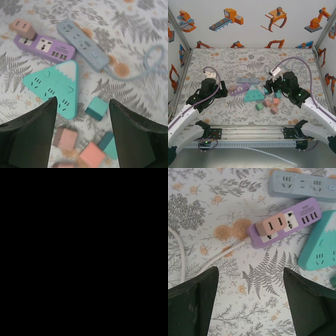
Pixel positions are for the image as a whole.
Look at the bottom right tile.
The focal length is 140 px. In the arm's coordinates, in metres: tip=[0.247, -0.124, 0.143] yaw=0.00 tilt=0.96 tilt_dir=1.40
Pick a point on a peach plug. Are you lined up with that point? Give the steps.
Peach plug: pixel (271, 224)
Where the gripper would land if it went straight down: (235, 265)
Error right in the picture ~ 0.046 m
Error up in the picture ~ 0.067 m
Picture right, in the arm's axes = (cos(yaw), sin(yaw)) = (cos(0.00), sin(0.00)) = (1.000, 0.000)
Picture up, in the arm's axes = (-sin(yaw), cos(yaw)) = (0.000, 1.000)
Move = error right * picture right + error up * picture up = 0.046 * (1.000, 0.000) + 0.067 * (0.000, 1.000) = (0.046, 0.067) m
New position = tip + move = (0.247, -0.124) + (0.046, 0.067) = (0.293, -0.057) m
Length of the move = sqrt(0.046**2 + 0.067**2) = 0.081 m
Lined up (within 0.02 m)? 0.081 >= 0.02, so no
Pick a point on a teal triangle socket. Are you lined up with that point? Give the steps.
Teal triangle socket: pixel (329, 243)
Where the gripper would land if it went straight down: (235, 265)
Error right in the picture ~ 0.188 m
Error up in the picture ~ 0.046 m
Picture right, in the arm's axes = (cos(yaw), sin(yaw)) = (cos(0.00), sin(0.00)) = (1.000, 0.000)
Picture up, in the arm's axes = (-sin(yaw), cos(yaw)) = (0.000, 1.000)
Move = error right * picture right + error up * picture up = 0.188 * (1.000, 0.000) + 0.046 * (0.000, 1.000) = (0.188, 0.046) m
New position = tip + move = (0.247, -0.124) + (0.188, 0.046) = (0.435, -0.078) m
Length of the move = sqrt(0.188**2 + 0.046**2) = 0.194 m
Lined up (within 0.02 m)? 0.194 >= 0.02, so no
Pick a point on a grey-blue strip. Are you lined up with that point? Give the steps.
Grey-blue strip: pixel (304, 185)
Where the gripper would land if it went straight down: (235, 265)
Error right in the picture ~ 0.138 m
Error up in the picture ~ 0.167 m
Picture right, in the arm's axes = (cos(yaw), sin(yaw)) = (cos(0.00), sin(0.00)) = (1.000, 0.000)
Picture up, in the arm's axes = (-sin(yaw), cos(yaw)) = (0.000, 1.000)
Move = error right * picture right + error up * picture up = 0.138 * (1.000, 0.000) + 0.167 * (0.000, 1.000) = (0.138, 0.167) m
New position = tip + move = (0.247, -0.124) + (0.138, 0.167) = (0.385, 0.043) m
Length of the move = sqrt(0.138**2 + 0.167**2) = 0.217 m
Lined up (within 0.02 m)? 0.217 >= 0.02, so no
